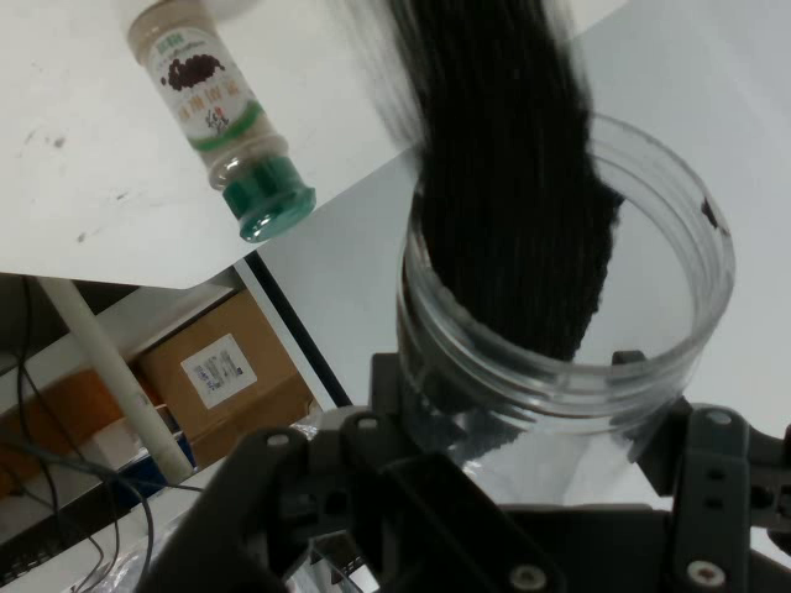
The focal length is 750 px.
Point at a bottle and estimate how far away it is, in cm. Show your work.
Position in the image: (174, 40)
Opposite edges: (182, 129), (250, 89)
Size in pixels = √((250 - 182)² + (129 - 89)²) = 79 px
Actual size ≈ 3.4 cm
Depth = focal length × actual size / size in pixels = 750 × 3.4 / 79 = 32.3 cm
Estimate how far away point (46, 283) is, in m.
1.11
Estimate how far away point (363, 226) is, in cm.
95.5
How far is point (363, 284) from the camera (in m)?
0.96
